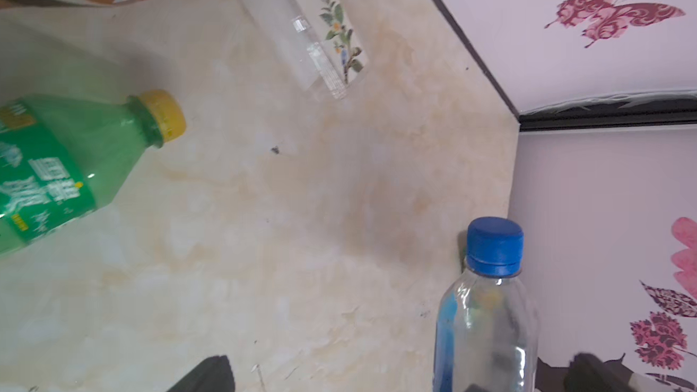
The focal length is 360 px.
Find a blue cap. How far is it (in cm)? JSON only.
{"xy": [495, 237], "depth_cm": 18.4}
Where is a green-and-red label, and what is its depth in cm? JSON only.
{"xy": [21, 167], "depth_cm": 15.7}
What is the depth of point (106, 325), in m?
0.23
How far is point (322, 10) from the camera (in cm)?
28.6
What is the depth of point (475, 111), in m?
0.64
